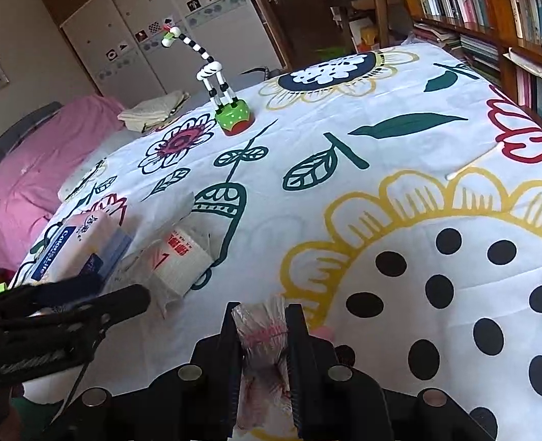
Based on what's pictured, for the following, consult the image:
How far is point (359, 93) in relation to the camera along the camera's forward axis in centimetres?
34.6

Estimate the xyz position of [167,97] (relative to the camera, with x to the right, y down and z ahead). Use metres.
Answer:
(-0.873, -1.054, 2.420)

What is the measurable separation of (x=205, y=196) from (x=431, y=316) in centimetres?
23.6

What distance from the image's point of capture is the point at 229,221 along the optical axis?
0.265 m

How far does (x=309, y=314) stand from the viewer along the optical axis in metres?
0.172

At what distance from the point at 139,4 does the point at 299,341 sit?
405.6 centimetres

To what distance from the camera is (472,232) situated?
16.2 centimetres

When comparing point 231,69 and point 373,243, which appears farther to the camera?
point 231,69

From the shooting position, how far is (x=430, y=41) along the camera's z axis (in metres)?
1.183

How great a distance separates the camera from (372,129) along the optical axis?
27.7 centimetres

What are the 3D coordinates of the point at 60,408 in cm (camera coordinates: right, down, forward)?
(-17.4, 15.5, 18.2)

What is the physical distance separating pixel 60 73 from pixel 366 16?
337.3 centimetres

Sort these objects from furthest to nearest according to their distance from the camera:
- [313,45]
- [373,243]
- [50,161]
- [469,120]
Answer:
[313,45] → [50,161] → [469,120] → [373,243]

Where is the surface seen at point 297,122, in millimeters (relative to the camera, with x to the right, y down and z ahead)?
(31, -112, 349)

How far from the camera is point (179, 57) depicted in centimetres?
328.5

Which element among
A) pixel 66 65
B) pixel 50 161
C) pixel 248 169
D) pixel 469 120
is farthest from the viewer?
pixel 66 65

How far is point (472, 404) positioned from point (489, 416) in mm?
11

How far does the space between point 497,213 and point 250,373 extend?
0.173 meters

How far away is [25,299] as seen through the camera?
173mm

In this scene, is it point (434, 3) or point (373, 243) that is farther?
point (434, 3)

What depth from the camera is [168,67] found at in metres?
3.353

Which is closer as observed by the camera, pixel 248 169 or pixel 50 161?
pixel 248 169

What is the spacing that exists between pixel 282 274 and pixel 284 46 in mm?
3831
